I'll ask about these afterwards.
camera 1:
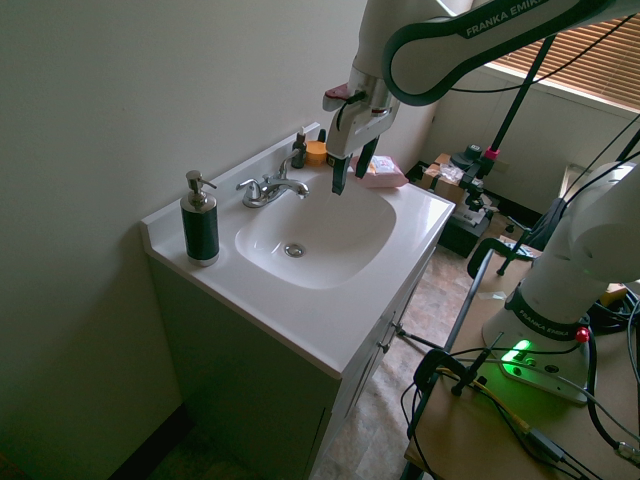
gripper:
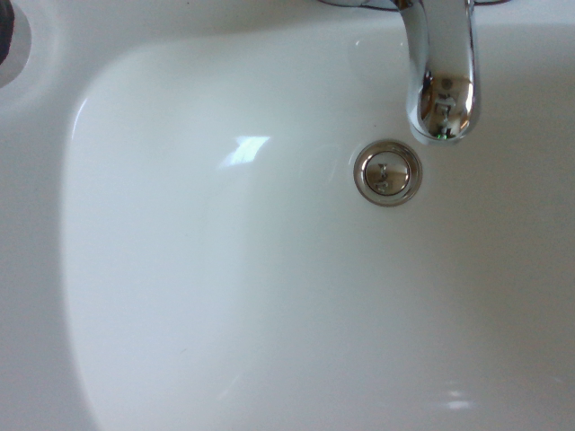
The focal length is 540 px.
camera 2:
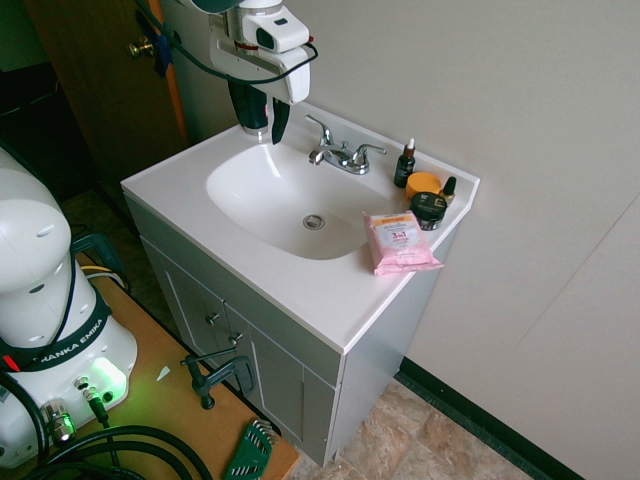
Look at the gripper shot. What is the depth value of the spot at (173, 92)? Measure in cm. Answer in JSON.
{"value_cm": 31.0}
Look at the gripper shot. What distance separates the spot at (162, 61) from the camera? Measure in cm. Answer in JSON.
{"value_cm": 30.9}
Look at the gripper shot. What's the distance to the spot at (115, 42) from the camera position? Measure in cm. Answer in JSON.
{"value_cm": 31.0}
